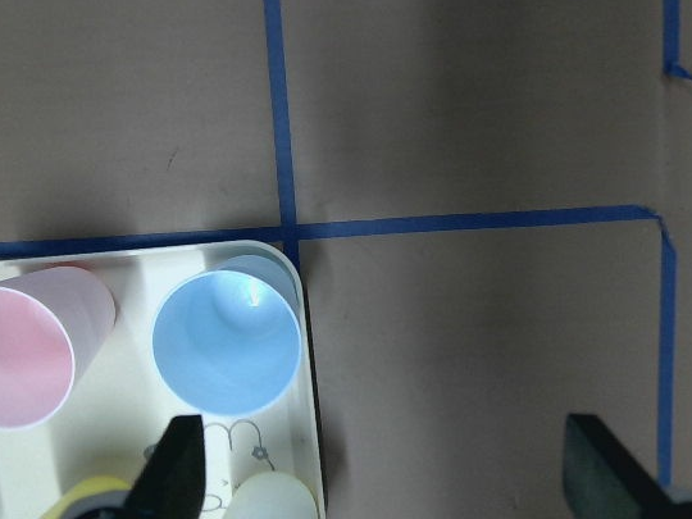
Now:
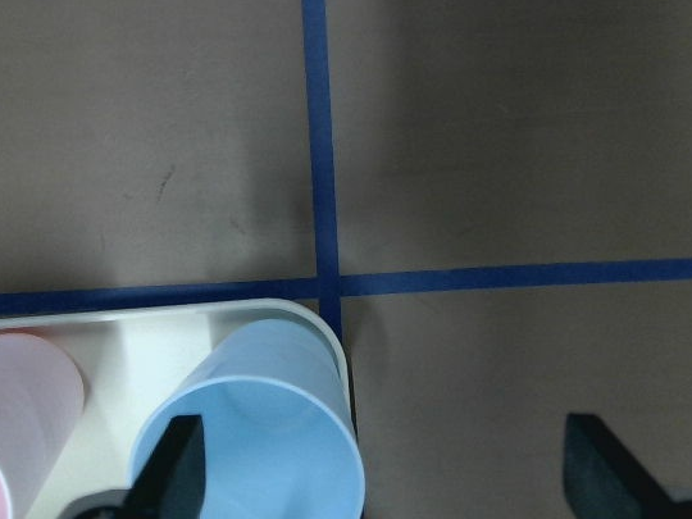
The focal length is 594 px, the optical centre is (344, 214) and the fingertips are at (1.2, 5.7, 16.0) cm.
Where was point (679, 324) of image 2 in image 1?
[547, 260]
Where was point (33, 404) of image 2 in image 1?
[85, 305]
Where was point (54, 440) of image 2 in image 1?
[98, 337]
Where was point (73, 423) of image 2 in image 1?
[109, 330]
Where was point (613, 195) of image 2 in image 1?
[493, 164]
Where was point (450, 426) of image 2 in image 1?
[381, 335]
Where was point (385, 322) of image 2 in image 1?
[330, 258]
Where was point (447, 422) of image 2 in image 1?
[379, 332]
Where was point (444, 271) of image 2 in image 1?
[372, 220]
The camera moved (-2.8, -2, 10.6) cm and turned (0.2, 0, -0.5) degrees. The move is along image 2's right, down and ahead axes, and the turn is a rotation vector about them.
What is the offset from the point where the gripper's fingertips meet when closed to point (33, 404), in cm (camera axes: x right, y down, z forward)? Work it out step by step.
Same point in image 1: (85, 305)
Lens distortion: small
Without the rotation = (85, 305) rotated by (-0.2, 0, 0.5) degrees = (84, 305)
Disparity in y = 305 - 404 = -99 px
Pixels from centre = 305 - 214 = 91 px
Depth = (focal length × move down - pixels from centre × move ahead) / disparity = (594 × (-2) - 91 × 10.6) / (-99) = (-1188 - 964.6) / (-99) = -2152.6 / (-99) = 21.7 cm
Right of the camera = (x - centre x) × depth / focal length = (33 - 344) × 21.7 / 594 = -11.4 cm
Down from the camera = (y - centre y) × depth / focal length = (404 - 214) × 21.7 / 594 = 6.9 cm
From the fingertips = (right, down, depth) - fingertips = (-11.4, 6.9, 21.7) - (1.2, 5.7, 16.0) = (-12.6, 1.2, 5.7) cm
Would closing now pinch that exact spot? no
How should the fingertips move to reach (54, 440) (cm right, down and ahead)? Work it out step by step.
Same point in image 1: (98, 337)
Lens distortion: small
Without the rotation = (98, 337) rotated by (-0.2, 0, 0.5) degrees = (97, 337)
Disparity in y = 337 - 440 = -103 px
Pixels from centre = 337 - 214 = 123 px
Depth = (focal length × move down - pixels from centre × move ahead) / disparity = (594 × (-2) - 123 × 10.6) / (-103) = (-1188 - 1303.8) / (-103) = -2491.8 / (-103) = 24.2 cm
Right of the camera = (x - centre x) × depth / focal length = (54 - 344) × 24.2 / 594 = -11.8 cm
Down from the camera = (y - centre y) × depth / focal length = (440 - 214) × 24.2 / 594 = 9.2 cm
From the fingertips = (right, down, depth) - fingertips = (-11.8, 9.2, 24.2) - (1.2, 5.7, 16.0) = (-13.0, 3.5, 8.2) cm
Would closing now pinch that exact spot? no
